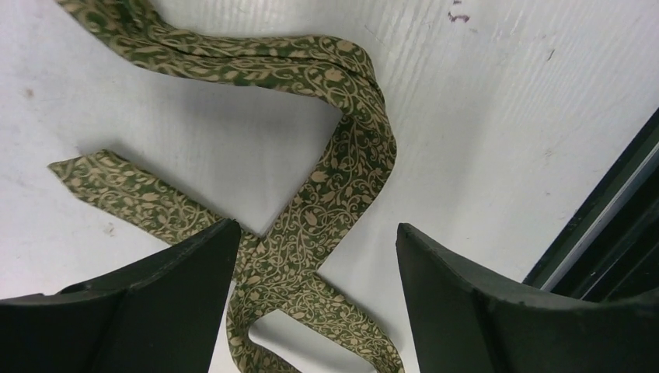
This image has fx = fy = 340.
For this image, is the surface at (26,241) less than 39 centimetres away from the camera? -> yep
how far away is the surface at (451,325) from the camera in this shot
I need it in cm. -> approximately 8 centimetres
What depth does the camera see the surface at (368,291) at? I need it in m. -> approximately 0.21 metres
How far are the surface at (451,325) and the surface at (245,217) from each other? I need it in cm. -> approximately 12 centimetres
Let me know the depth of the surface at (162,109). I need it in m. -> approximately 0.14 metres
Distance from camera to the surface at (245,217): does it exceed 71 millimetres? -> yep
